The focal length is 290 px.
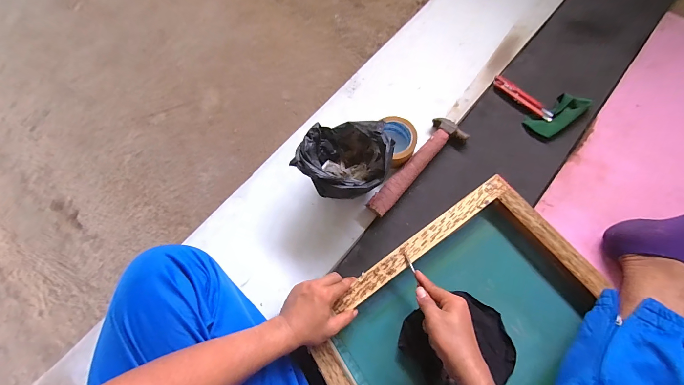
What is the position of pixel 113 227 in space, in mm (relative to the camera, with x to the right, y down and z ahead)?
(-510, 78, 656)

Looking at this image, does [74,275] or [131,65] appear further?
[131,65]

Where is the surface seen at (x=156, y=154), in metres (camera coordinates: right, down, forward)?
(-0.448, -0.093, 0.710)

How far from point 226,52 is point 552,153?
830mm

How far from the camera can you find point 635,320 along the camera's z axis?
423 millimetres

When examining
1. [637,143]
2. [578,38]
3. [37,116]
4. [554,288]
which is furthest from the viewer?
[37,116]

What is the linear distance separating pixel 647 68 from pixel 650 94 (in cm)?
6.1

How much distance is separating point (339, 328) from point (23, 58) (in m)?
1.134

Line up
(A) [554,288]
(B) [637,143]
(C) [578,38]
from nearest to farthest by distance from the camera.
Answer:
(A) [554,288], (B) [637,143], (C) [578,38]

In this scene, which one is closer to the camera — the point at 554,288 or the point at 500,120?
the point at 554,288

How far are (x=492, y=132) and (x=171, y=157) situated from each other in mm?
742

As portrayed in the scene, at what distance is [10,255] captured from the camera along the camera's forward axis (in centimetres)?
64.7

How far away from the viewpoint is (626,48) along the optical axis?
2.153ft

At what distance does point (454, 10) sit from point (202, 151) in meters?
0.717

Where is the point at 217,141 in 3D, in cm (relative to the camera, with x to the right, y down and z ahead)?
(-30.4, -12.3, 71.6)

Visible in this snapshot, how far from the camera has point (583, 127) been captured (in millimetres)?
610

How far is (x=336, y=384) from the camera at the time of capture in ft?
1.571

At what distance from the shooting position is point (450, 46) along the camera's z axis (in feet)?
2.342

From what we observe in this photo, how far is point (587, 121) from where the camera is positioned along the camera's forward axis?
61.2 centimetres

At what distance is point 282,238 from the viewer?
2.012 feet

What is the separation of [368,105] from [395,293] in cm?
42.0

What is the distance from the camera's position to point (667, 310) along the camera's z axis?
414 millimetres

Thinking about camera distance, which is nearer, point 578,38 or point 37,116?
point 578,38
